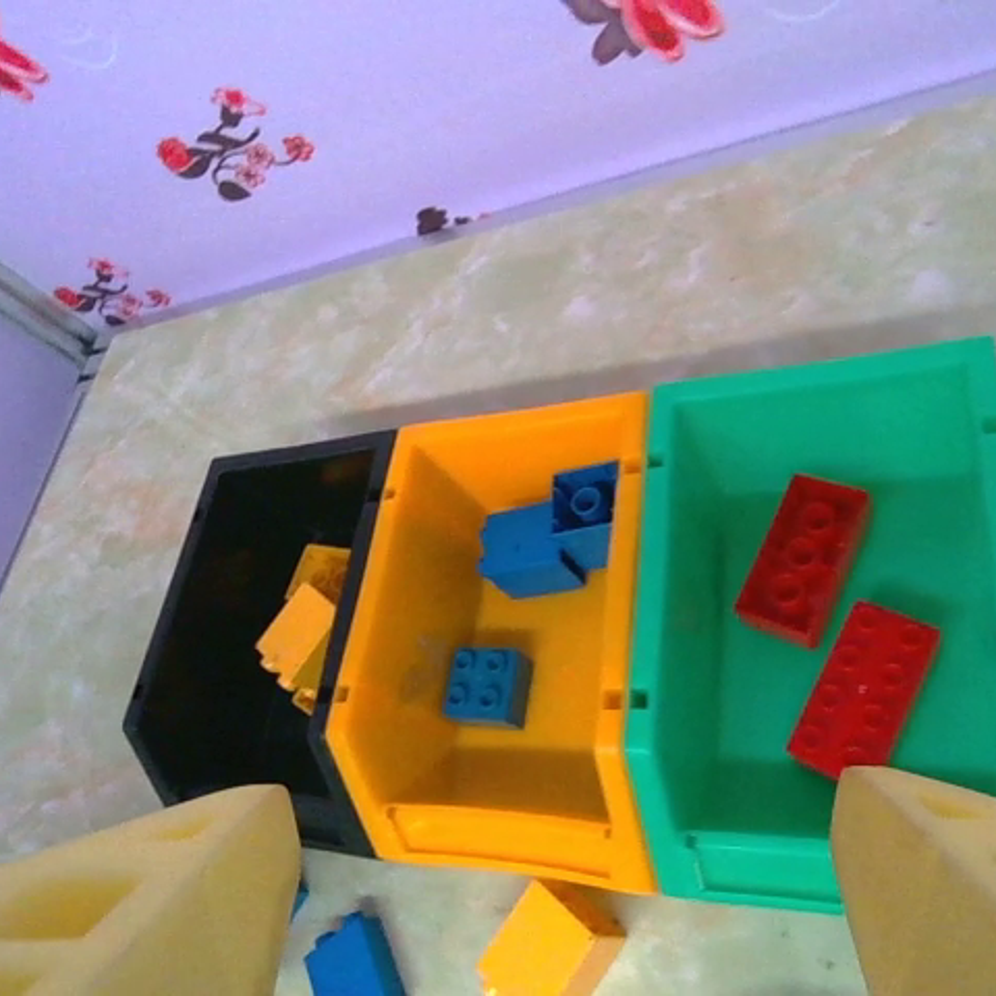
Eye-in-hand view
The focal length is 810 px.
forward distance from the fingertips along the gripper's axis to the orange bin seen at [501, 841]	6.0 inches
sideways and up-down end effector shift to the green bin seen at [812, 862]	Right by 3.2 inches; down by 5.3 inches
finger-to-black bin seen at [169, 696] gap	13.4 inches
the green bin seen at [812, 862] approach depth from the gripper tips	4.4 inches
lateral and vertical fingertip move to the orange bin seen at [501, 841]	Left by 0.8 inches; down by 6.8 inches
